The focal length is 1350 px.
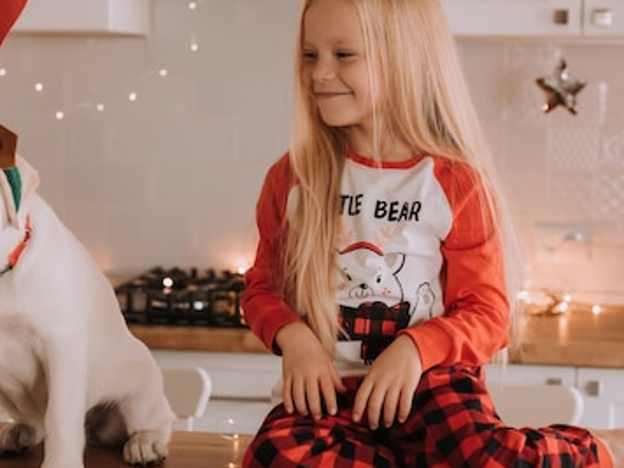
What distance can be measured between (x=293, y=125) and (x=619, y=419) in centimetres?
116

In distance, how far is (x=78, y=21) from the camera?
2.90 meters

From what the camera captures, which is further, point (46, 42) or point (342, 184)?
point (46, 42)

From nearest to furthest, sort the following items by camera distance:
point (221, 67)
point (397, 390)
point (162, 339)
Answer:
point (397, 390)
point (162, 339)
point (221, 67)

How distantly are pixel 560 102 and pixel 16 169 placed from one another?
1794 millimetres

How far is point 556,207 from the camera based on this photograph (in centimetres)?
318

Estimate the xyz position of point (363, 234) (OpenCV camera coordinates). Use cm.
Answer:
(7, 0, 181)

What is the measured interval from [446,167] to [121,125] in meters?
1.58

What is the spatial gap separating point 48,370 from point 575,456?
0.62 metres

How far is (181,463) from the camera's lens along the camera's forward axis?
5.55 ft

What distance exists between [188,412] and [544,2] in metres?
1.23

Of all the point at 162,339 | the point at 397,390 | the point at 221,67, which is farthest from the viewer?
the point at 221,67

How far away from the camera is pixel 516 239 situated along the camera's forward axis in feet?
6.10

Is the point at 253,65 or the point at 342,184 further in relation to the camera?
the point at 253,65

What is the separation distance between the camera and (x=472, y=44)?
10.3 feet

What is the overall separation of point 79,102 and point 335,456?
6.19ft

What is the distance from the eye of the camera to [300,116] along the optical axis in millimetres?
1871

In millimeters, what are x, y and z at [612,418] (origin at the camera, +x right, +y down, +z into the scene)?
(598, 366, 2701)

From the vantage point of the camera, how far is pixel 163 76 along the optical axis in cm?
324

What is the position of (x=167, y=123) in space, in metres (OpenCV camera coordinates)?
(-0.35, -0.27, 3.24)

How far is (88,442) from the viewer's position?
1795 mm

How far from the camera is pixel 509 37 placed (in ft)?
9.65

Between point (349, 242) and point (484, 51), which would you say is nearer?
point (349, 242)
